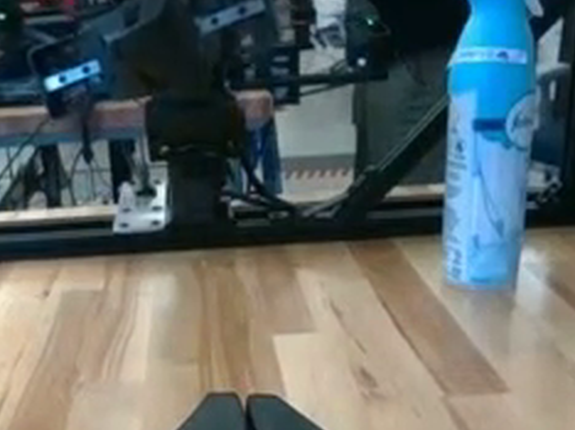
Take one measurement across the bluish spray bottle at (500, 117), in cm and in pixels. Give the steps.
Actual size ≈ 6.0 cm
Endpoints: (448, 114), (533, 119)
Size in pixels = sqrt((533 - 448)^2 + (119 - 114)^2) = 85 px
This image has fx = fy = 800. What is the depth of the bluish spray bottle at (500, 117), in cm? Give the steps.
Depth = focal length * actual size / size in pixels = 800 * 6.0 / 85 = 56.5 cm
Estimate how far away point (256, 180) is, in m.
0.76
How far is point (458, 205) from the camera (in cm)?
60.6
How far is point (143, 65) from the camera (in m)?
0.53
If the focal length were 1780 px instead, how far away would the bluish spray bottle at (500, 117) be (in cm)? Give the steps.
Depth = focal length * actual size / size in pixels = 1780 * 6.0 / 85 = 125.6 cm
